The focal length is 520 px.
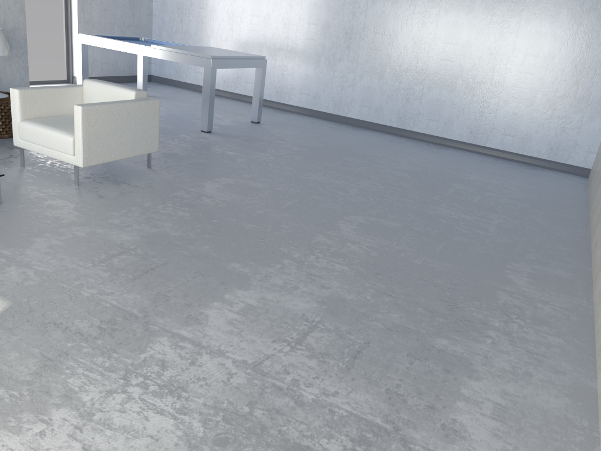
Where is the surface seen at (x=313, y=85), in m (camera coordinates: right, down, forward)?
(0.19, -2.10, 7.79)

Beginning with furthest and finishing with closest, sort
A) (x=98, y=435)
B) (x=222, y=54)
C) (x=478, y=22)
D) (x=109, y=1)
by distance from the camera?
(x=109, y=1)
(x=478, y=22)
(x=222, y=54)
(x=98, y=435)

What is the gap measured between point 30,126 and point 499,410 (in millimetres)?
3616

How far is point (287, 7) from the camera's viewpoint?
7.65 metres

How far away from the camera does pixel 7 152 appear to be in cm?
435

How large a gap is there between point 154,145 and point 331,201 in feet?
5.06

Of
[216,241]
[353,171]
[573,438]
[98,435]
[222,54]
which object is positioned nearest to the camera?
[98,435]

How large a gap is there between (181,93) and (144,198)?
5072mm

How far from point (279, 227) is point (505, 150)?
4388mm

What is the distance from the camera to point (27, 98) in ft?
12.9

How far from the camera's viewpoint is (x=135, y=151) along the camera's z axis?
4.16m

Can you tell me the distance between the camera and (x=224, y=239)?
129 inches

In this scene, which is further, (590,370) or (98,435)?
(590,370)

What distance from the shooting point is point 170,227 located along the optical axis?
3.34 m

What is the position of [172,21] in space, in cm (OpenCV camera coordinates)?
(-212, -338, 864)

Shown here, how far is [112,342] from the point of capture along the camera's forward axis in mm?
2165

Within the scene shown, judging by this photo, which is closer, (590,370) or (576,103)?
(590,370)

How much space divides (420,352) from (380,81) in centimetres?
559

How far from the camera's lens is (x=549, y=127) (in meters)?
6.49

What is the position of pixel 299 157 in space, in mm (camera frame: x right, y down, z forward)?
(-9, -724, 5512)

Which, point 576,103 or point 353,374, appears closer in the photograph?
point 353,374

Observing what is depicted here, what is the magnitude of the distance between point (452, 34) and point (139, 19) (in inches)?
198

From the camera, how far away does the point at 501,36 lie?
6.46 metres
